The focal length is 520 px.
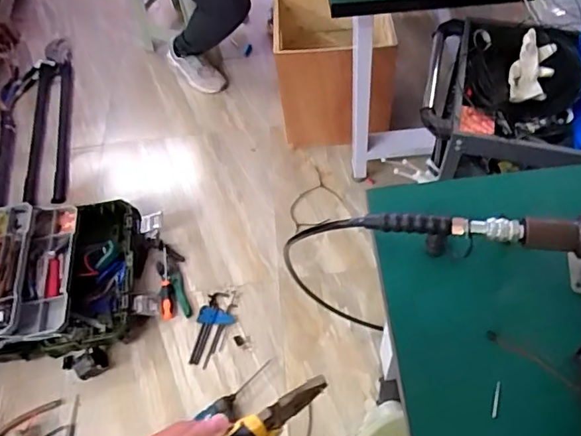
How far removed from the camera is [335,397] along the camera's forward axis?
1447 mm

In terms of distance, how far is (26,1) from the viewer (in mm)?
2280

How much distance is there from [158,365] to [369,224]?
1.044 m

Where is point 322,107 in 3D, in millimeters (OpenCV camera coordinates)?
(99, -338, 1546)

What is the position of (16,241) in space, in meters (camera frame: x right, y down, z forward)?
(-0.765, 0.056, 1.578)

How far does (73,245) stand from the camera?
1618 millimetres

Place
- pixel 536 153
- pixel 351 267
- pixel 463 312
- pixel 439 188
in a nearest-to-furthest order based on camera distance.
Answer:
pixel 463 312, pixel 439 188, pixel 536 153, pixel 351 267

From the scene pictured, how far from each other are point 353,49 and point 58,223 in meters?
1.000

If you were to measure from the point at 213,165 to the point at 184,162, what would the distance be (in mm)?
101

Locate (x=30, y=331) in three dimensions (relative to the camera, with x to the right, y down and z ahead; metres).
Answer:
(-0.665, 0.285, 1.471)

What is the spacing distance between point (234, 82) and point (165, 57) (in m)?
0.277

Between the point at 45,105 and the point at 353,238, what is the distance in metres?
1.311

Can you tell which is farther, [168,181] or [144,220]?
[168,181]

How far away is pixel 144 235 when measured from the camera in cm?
167.3

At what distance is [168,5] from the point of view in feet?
7.619

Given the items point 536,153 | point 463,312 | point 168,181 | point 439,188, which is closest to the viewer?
point 463,312

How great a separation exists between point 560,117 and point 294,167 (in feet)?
3.262

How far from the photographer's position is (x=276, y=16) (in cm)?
173.9

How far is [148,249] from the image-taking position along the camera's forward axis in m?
1.683

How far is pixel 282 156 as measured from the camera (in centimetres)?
184.4

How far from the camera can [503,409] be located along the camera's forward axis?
62.2cm

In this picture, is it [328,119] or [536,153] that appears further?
[328,119]

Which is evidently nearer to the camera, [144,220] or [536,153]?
[536,153]
